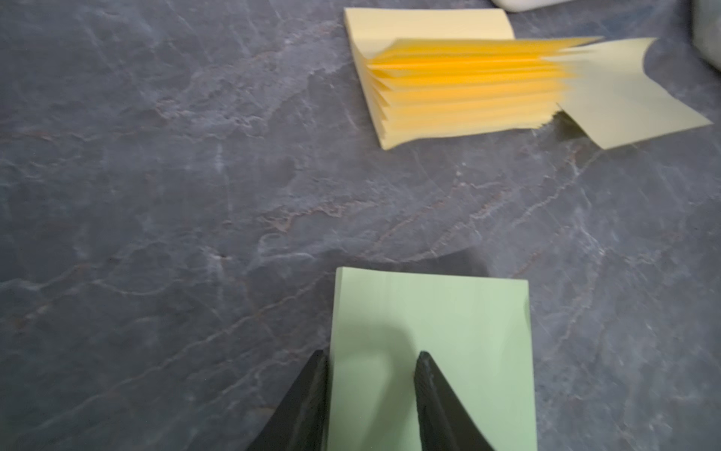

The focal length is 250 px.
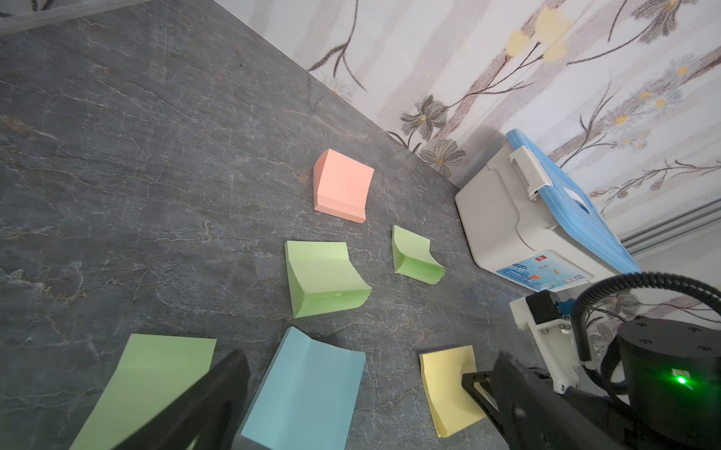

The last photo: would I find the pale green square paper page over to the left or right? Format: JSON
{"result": "left"}
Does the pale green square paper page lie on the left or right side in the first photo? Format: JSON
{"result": "right"}
